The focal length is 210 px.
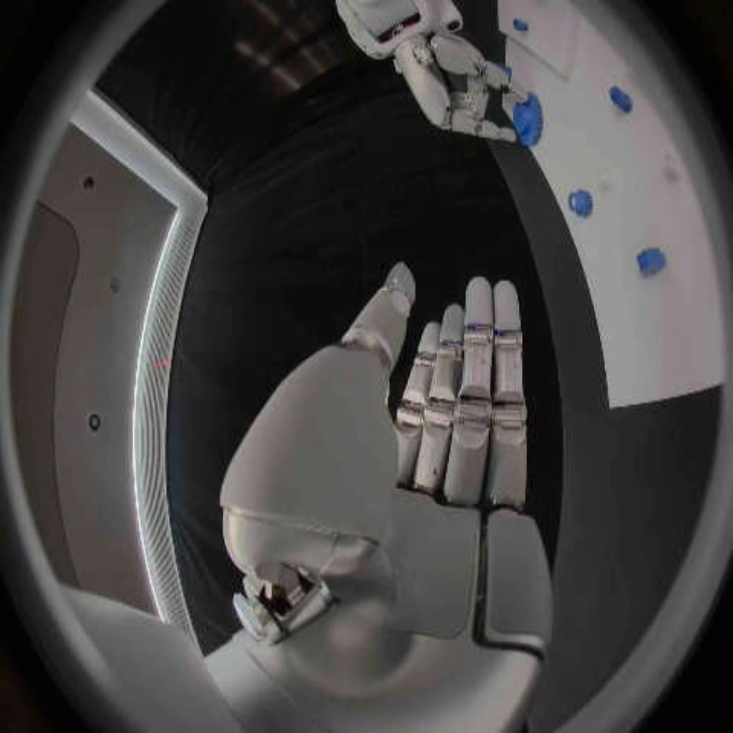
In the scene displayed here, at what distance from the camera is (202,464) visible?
0.66 meters

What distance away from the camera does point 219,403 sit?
2.248ft

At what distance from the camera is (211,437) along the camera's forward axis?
665mm

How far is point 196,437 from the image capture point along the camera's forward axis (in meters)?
0.69

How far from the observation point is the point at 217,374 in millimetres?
717

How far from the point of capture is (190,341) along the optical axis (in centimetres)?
84.3
